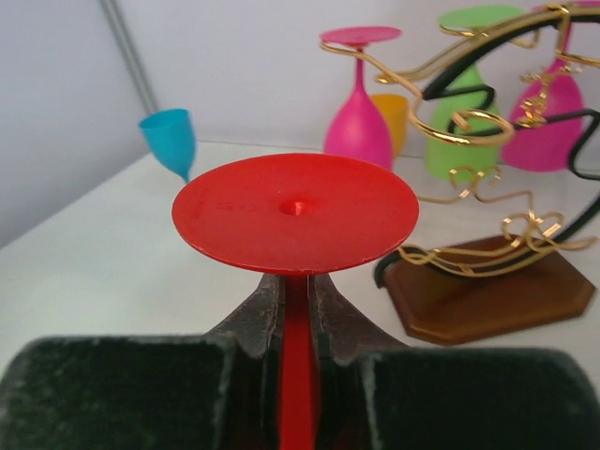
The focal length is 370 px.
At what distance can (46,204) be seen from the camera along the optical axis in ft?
2.570

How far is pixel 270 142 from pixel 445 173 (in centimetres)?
53.8

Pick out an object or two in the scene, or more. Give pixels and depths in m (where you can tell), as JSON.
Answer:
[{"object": "rack", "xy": [487, 291], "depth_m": 0.411}, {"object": "red glass", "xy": [295, 212]}]

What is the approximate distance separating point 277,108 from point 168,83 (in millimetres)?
309

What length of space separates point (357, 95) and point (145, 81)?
2.482ft

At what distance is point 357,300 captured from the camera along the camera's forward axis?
449 millimetres

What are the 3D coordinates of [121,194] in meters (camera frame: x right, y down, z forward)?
(-0.383, -0.064, 0.768)

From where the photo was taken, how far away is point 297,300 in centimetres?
11.5

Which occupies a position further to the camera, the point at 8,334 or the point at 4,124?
the point at 4,124

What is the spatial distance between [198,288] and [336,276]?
0.628 ft

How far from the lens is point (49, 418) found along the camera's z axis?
3.0 centimetres

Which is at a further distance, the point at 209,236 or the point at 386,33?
the point at 386,33

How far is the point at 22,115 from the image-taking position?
2.353ft

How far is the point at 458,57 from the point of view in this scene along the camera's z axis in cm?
26.0

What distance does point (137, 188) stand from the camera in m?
0.776

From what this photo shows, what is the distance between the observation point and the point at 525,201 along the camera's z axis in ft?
1.806

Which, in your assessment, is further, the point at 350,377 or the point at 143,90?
the point at 143,90

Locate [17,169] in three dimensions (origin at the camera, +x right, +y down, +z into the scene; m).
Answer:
(-0.571, -0.111, 0.725)
